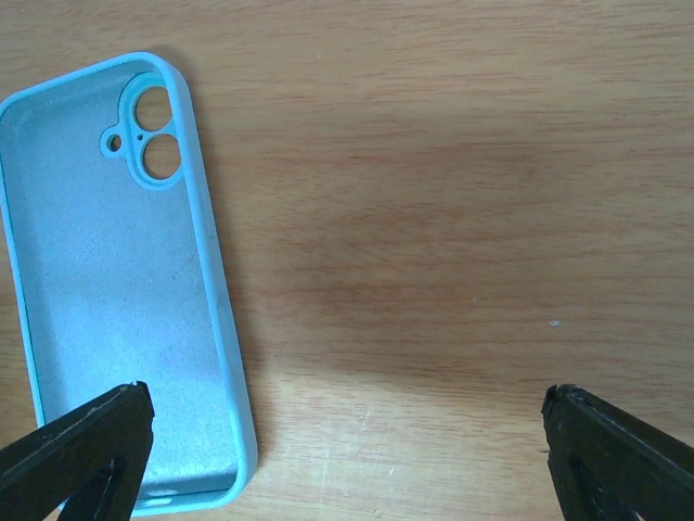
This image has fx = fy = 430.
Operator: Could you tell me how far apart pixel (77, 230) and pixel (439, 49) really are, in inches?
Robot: 5.5 inches
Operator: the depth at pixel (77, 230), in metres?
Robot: 0.155 metres
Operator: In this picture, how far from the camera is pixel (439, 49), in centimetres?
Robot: 13.3 centimetres
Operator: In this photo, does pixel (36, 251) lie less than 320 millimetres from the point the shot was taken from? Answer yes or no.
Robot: yes
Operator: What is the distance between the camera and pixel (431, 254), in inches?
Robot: 5.3 inches
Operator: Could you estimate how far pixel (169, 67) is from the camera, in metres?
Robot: 0.141 metres
